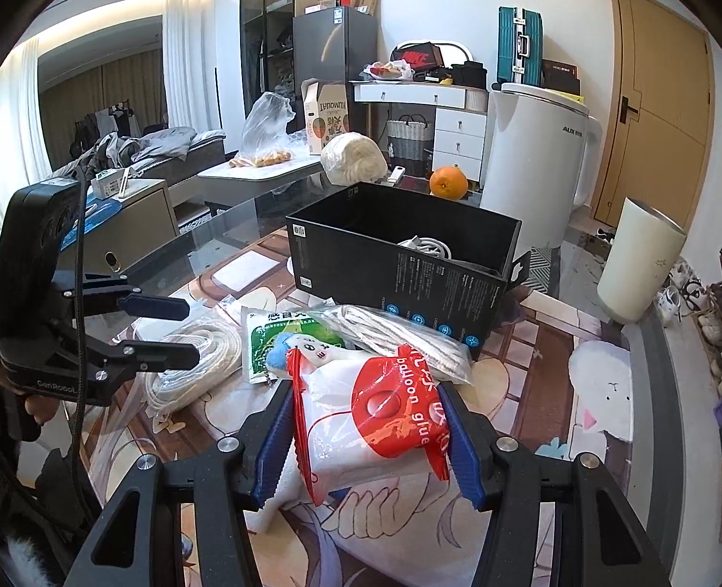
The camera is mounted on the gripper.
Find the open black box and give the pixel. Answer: column 401, row 256
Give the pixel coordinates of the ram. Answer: Not in frame
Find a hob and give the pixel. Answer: Hob not found
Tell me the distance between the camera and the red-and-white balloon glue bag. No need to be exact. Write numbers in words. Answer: Nine centimetres
